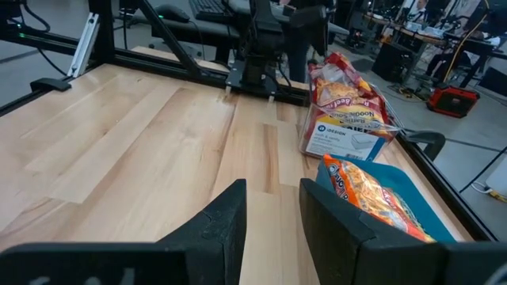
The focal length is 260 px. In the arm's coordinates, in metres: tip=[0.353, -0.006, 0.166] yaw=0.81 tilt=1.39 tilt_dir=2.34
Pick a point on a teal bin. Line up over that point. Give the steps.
Teal bin: at (393, 179)
Going straight down, the gripper lands: below the picture
Error right in the picture ≈ 0.218 m
Error up in the picture ≈ 0.198 m
Picture right, in the arm's axes = (cos(yaw), sin(yaw)) = (cos(0.81), sin(0.81)) = (0.689, 0.724)
Picture up, in the arm's axes = (-sin(yaw), cos(yaw)) = (-0.724, 0.689)
Move = error right × picture right + error up × picture up = 0.218 × (0.689, 0.724) + 0.198 × (-0.724, 0.689) = (0.007, 0.294) m
New position = tip + move = (0.353, -0.006) + (0.007, 0.294) = (0.360, 0.288) m
Length of the move = √(0.007² + 0.294²) = 0.294 m
Lined up before moving (within 0.02 m)? 0.294 ≥ 0.02, so no
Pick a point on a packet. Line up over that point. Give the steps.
Packet: at (358, 188)
Going straight down, the gripper lands: below the picture
Error right in the picture ≈ 0.125 m
Error up in the picture ≈ 0.126 m
Picture right, in the arm's axes = (cos(yaw), sin(yaw)) = (cos(0.81), sin(0.81)) = (0.689, 0.724)
Picture up, in the arm's axes = (-sin(yaw), cos(yaw)) = (-0.724, 0.689)
Move = error right × picture right + error up × picture up = 0.125 × (0.689, 0.724) + 0.126 × (-0.724, 0.689) = (-0.005, 0.177) m
New position = tip + move = (0.353, -0.006) + (-0.005, 0.177) = (0.348, 0.171) m
Length of the move = √((-0.005)² + 0.177²) = 0.177 m
Lined up before moving (within 0.02 m)? 0.177 ≥ 0.02, so no
